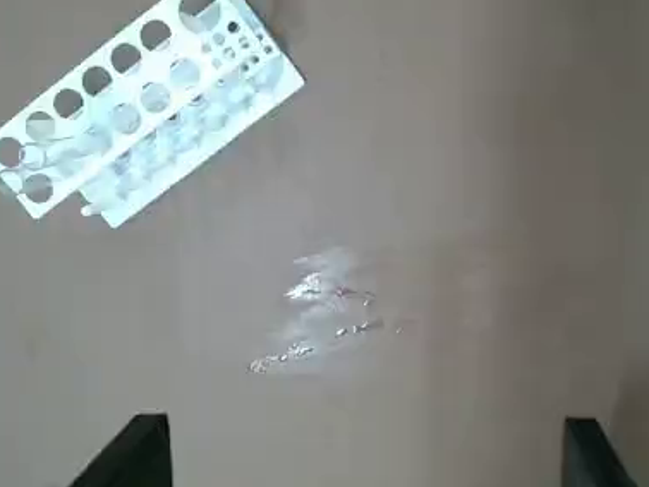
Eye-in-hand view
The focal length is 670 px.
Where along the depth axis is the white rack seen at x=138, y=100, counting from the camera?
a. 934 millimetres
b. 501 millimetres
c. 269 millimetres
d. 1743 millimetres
b

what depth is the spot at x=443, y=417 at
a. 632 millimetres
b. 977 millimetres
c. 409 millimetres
a

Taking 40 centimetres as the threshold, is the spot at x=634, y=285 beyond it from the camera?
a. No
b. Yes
b

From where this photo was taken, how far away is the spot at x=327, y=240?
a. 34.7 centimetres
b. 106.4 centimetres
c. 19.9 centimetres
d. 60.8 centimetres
d

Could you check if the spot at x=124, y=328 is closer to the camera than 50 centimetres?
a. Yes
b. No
b

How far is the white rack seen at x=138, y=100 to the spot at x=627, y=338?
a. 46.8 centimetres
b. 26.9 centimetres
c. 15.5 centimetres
a

